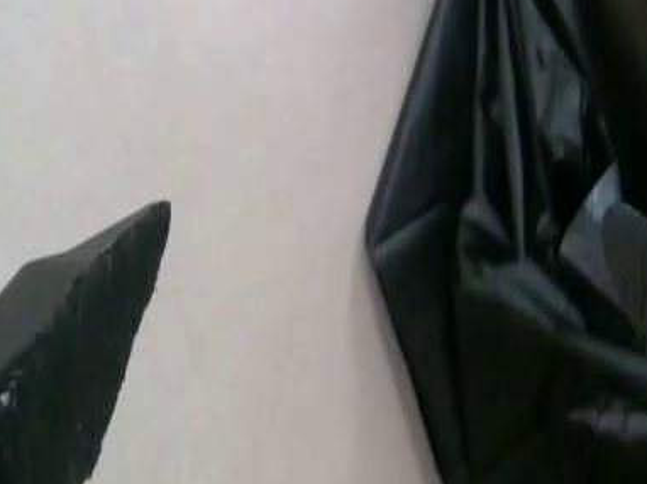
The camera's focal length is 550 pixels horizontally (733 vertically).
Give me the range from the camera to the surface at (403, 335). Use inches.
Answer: 13.4 inches
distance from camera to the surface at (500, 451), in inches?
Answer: 14.2 inches
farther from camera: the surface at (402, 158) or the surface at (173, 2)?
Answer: the surface at (402, 158)
